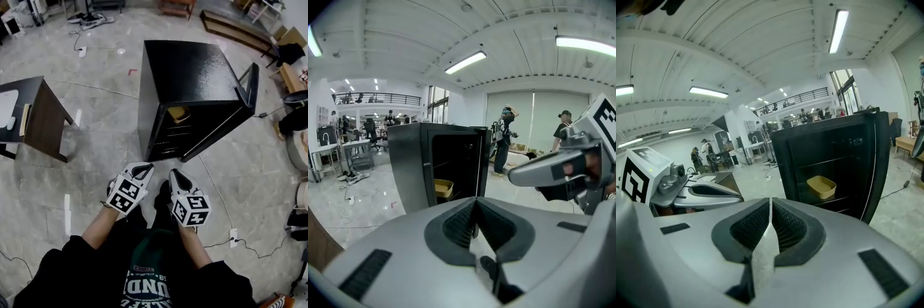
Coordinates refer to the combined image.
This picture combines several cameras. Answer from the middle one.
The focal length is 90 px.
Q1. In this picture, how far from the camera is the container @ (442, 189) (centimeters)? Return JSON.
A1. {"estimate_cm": 54.9}

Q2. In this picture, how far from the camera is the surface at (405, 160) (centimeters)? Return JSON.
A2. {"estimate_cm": 29.1}

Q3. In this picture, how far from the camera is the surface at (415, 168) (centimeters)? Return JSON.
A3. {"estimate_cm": 26.0}

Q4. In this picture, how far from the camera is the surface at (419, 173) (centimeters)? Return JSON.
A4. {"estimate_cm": 25.3}

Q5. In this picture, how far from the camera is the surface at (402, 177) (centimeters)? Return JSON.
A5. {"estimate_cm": 34.9}

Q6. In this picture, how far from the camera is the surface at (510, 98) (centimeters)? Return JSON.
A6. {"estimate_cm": 267.1}

